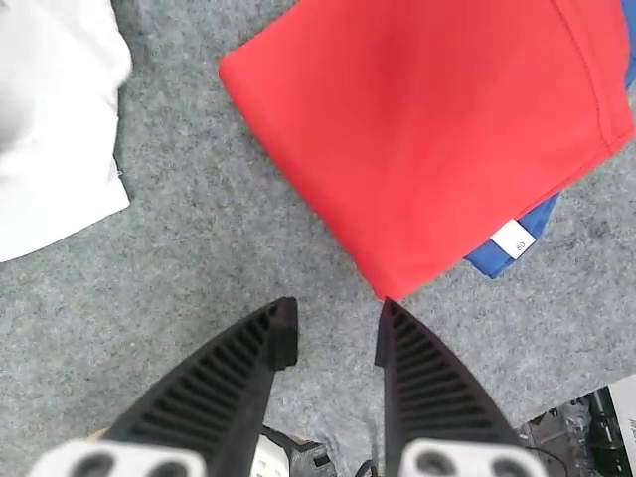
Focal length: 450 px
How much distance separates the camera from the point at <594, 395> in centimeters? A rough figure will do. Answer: ~111 cm
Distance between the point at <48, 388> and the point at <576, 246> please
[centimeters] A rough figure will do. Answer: ~32 cm
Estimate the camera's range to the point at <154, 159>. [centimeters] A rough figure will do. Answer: ~24 cm
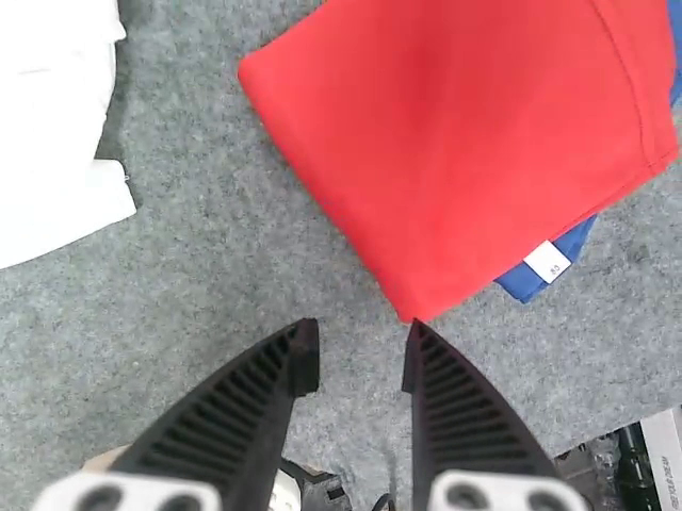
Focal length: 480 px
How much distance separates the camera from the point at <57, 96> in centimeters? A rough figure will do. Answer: ~23 cm
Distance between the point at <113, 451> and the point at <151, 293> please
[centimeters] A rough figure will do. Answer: ~9 cm
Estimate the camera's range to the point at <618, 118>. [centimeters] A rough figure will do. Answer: ~21 cm
